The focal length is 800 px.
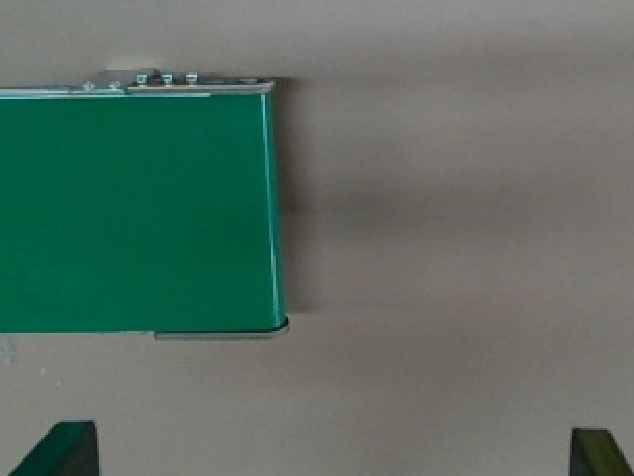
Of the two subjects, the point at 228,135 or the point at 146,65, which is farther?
the point at 146,65

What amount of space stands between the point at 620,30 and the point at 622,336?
0.713 feet

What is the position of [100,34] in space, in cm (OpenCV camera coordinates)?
(-13.7, -13.1, 51.5)

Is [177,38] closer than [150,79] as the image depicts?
No

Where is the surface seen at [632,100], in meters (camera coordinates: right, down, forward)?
(0.203, -0.088, 0.493)

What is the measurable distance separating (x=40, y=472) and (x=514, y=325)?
46.5 centimetres

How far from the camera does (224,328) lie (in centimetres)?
51.1

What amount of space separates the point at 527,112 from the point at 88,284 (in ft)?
0.965

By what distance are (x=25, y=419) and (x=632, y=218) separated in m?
0.467

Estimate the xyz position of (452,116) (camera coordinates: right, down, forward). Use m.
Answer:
(0.088, -0.079, 0.511)

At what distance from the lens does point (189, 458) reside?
636 millimetres

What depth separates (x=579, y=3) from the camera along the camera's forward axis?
47.4 centimetres

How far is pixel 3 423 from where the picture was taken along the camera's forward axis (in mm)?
640

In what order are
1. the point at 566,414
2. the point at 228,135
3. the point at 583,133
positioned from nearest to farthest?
the point at 228,135
the point at 583,133
the point at 566,414

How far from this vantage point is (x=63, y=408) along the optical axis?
63.0 centimetres

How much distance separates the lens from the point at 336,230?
1.803 feet

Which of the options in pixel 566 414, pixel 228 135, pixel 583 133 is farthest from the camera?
pixel 566 414

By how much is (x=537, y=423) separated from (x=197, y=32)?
1.207 ft

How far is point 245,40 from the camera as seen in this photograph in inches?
19.94

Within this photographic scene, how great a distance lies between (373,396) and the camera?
597 millimetres

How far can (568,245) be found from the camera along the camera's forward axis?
536 mm

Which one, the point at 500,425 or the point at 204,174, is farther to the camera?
the point at 500,425

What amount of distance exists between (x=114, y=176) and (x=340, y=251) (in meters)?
0.160
